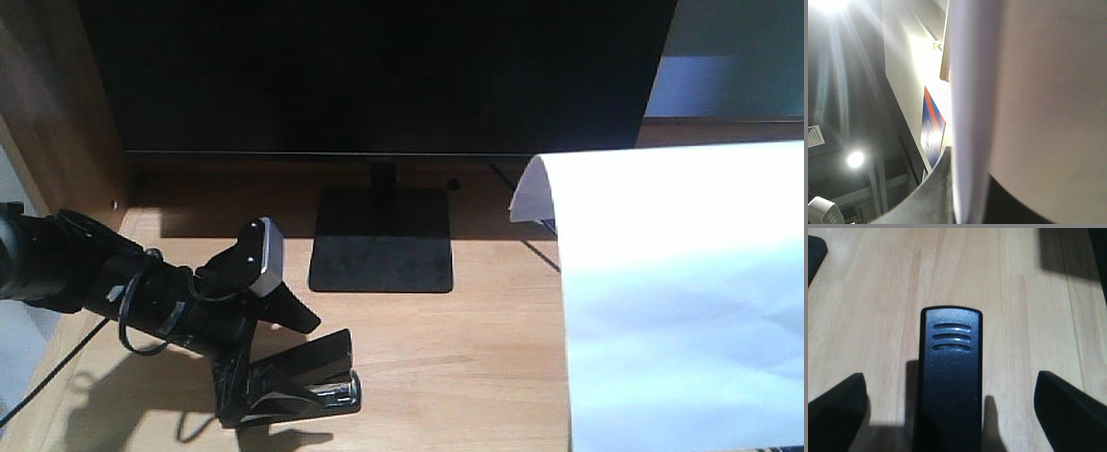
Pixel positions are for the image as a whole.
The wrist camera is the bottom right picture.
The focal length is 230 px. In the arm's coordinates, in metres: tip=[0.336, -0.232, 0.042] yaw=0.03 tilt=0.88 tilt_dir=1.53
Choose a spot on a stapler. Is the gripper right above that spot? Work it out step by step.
Stapler: at (951, 378)
Spot straight below the gripper: (951, 388)
Gap right in the picture ≈ -0.002 m
Gap up in the picture ≈ 0.001 m
Picture right, in the arm's axes = (cos(yaw), sin(yaw)) = (cos(0.03), sin(0.03)) = (1.000, 0.030)
Picture up, in the arm's axes = (-sin(yaw), cos(yaw)) = (-0.030, 1.000)
Move = gap right × picture right + gap up × picture up = -0.002 × (1.000, 0.030) + 0.001 × (-0.030, 1.000) = (-0.002, 0.001) m
New position = tip + move = (0.336, -0.232) + (-0.002, 0.001) = (0.334, -0.231) m
Distance to move = √((-0.002)² + 0.001²) = 0.002 m
Lined up (within 0.02 m)? 0.002 < 0.02, so yes
